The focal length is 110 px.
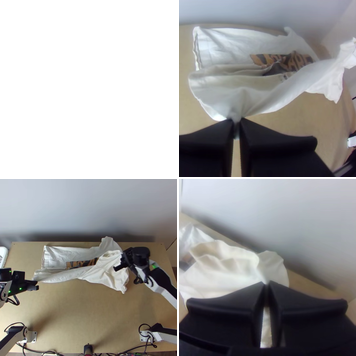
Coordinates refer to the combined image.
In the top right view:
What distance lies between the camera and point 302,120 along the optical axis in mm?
344

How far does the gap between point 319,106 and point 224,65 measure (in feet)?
1.26

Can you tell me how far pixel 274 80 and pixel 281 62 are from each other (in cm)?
11.7

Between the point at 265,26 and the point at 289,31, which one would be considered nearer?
the point at 289,31

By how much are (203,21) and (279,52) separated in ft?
1.53

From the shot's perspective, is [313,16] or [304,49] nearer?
[304,49]

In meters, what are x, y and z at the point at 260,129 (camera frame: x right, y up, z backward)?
(-0.003, -0.026, -0.069)

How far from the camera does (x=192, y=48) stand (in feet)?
0.91

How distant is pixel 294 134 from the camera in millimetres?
307

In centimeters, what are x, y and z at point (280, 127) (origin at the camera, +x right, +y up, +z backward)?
(4.1, -10.4, -29.7)

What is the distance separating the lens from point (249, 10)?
0.55 metres

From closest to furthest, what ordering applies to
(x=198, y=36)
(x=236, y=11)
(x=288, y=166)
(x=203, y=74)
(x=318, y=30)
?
(x=288, y=166) → (x=203, y=74) → (x=198, y=36) → (x=236, y=11) → (x=318, y=30)

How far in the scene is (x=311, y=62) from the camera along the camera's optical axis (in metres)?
0.50

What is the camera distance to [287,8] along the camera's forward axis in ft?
2.02

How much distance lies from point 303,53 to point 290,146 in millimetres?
539

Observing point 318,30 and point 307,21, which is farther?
point 318,30

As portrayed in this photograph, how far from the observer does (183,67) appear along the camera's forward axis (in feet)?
0.78

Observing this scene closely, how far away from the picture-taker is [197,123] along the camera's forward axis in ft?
0.66

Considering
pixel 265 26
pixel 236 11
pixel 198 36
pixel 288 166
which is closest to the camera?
pixel 288 166

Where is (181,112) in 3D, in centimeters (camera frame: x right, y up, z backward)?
(-18.4, -5.5, -19.2)

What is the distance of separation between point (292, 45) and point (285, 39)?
40 mm

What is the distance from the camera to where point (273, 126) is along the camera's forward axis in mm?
286

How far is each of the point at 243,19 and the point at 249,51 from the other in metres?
0.39
